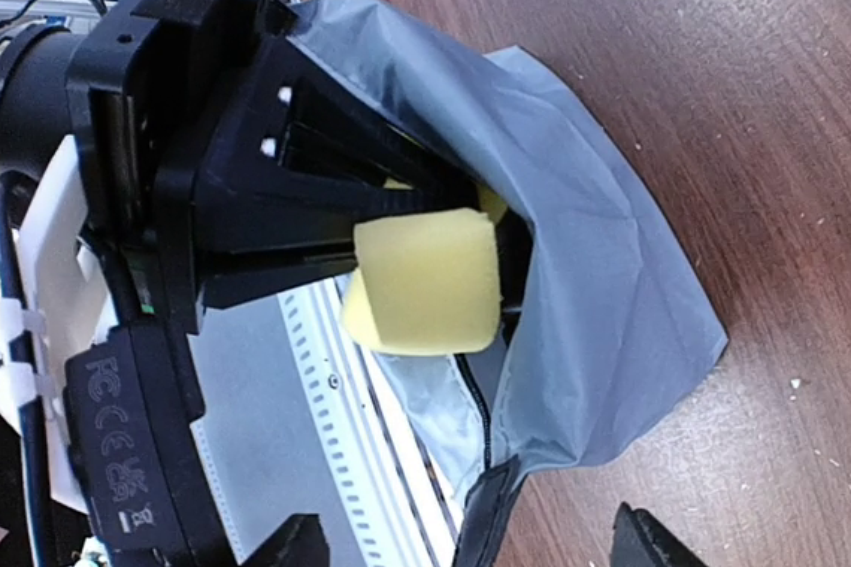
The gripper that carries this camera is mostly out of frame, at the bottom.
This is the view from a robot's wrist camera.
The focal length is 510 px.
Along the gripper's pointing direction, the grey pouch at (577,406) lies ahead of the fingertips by 2 centimetres.
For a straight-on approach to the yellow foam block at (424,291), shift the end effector 1 centimetre left and 4 centimetres up.
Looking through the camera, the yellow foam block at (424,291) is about 12 centimetres away.
